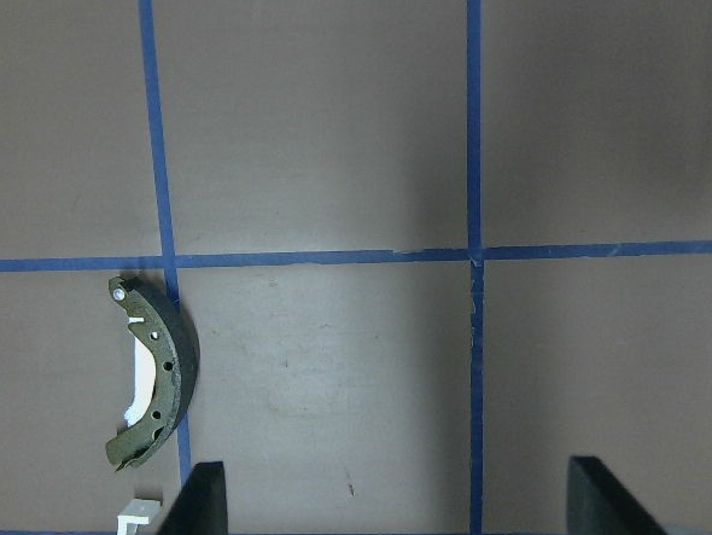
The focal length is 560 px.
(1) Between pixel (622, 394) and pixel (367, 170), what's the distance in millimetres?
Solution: roughly 265 millimeters
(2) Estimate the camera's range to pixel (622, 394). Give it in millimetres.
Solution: roughly 441 millimeters
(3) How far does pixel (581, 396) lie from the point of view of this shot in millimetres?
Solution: roughly 442 millimeters
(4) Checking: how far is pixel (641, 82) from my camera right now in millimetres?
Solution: roughly 405 millimeters
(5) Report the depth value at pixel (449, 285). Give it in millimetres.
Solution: roughly 433 millimeters
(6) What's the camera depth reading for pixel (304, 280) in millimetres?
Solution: roughly 437 millimeters
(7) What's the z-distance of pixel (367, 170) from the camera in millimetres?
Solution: roughly 422 millimeters
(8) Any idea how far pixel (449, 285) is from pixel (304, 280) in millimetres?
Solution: roughly 112 millimeters
